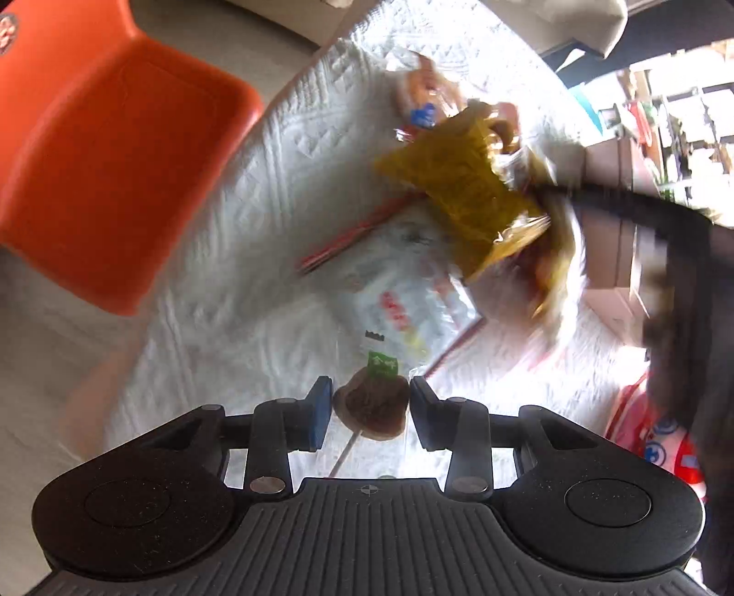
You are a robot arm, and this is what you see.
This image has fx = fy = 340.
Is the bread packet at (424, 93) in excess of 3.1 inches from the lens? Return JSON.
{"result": true}
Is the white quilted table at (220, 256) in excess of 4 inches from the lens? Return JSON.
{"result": true}
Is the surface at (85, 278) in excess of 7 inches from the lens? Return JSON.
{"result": true}
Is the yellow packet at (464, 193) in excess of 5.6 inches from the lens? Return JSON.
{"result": true}
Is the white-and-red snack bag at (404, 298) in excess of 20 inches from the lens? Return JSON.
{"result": false}
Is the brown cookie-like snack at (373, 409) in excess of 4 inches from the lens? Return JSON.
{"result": true}
